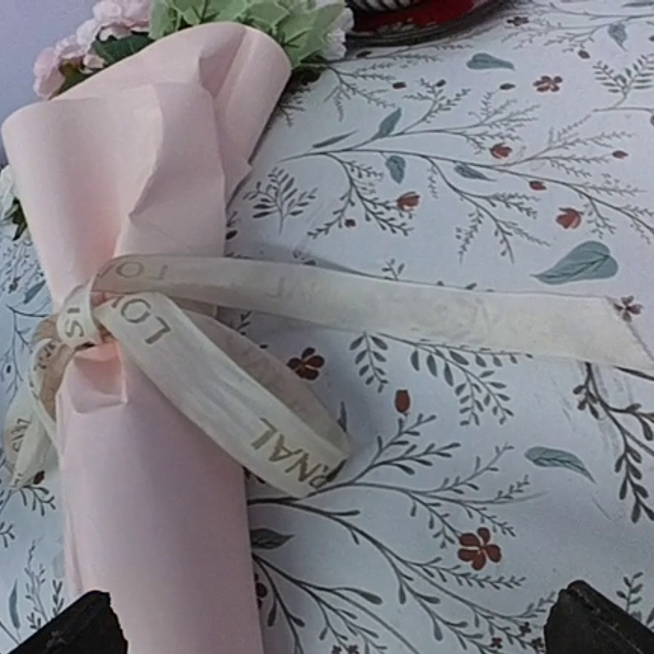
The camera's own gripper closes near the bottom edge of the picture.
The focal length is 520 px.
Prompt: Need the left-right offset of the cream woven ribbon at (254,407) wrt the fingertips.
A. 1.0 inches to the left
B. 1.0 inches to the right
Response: A

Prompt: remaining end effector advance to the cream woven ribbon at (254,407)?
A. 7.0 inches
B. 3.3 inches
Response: B

